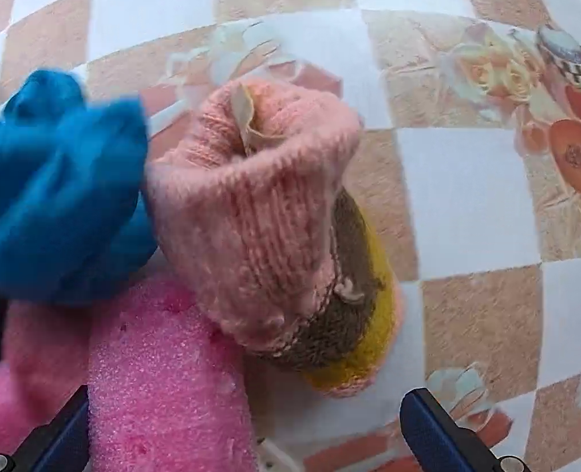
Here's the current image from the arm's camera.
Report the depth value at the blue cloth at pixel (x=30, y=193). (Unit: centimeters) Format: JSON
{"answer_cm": 6.4}
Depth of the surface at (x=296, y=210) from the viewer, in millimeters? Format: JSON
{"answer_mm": 66}
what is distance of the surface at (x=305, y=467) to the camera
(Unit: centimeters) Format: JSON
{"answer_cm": 13.1}
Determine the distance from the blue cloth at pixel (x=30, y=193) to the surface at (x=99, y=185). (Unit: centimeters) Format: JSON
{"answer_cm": 1.7}
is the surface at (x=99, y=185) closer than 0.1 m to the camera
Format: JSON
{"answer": true}
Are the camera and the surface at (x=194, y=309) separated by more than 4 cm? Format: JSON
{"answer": true}
